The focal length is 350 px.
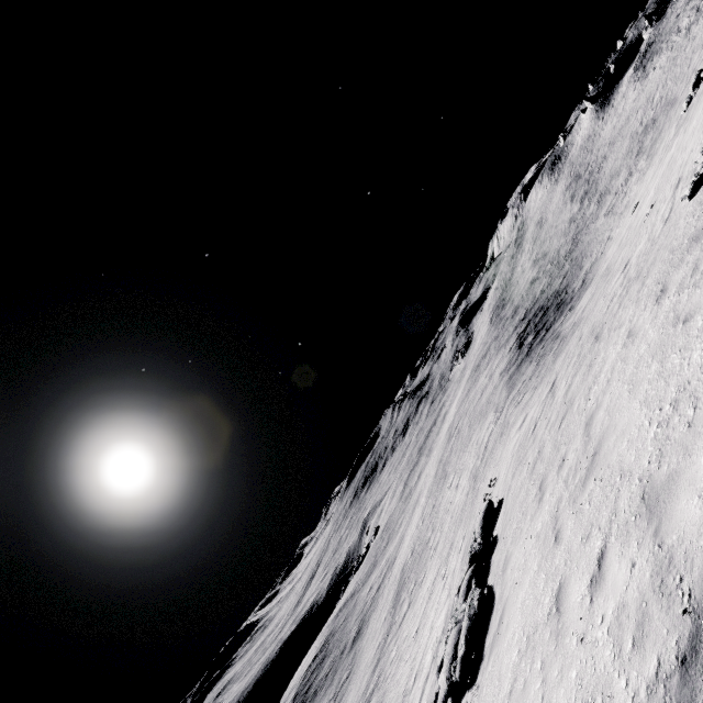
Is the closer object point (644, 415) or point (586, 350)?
point (644, 415)

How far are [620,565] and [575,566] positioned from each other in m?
1.26

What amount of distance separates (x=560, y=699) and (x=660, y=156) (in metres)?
34.6

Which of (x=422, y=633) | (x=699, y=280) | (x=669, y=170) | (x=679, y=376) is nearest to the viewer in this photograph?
(x=679, y=376)

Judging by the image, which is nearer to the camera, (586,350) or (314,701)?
(586,350)

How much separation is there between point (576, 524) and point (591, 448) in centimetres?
165

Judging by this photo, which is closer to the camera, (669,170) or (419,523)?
(669,170)

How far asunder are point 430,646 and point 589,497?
19.8m

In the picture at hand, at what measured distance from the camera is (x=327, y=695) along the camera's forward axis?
4278 cm

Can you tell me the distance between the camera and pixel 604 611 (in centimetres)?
390

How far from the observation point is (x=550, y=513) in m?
7.24

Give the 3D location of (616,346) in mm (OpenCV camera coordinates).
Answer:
(6350, -118, 8414)

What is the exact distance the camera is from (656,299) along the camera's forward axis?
24.0 ft

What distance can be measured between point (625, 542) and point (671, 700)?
1.82 meters

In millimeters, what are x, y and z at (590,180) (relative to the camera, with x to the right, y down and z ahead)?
(41652, -29779, 61281)

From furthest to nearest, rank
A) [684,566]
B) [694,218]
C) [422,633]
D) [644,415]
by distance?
[422,633]
[694,218]
[644,415]
[684,566]

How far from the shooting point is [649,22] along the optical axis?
229 feet

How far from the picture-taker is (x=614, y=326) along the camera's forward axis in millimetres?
9859

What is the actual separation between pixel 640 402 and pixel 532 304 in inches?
2024

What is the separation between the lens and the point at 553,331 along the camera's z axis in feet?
88.5

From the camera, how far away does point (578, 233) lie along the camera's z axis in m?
51.1

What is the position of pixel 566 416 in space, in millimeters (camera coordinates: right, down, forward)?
(5990, 1823, 9805)

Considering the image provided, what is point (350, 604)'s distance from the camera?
6109 centimetres
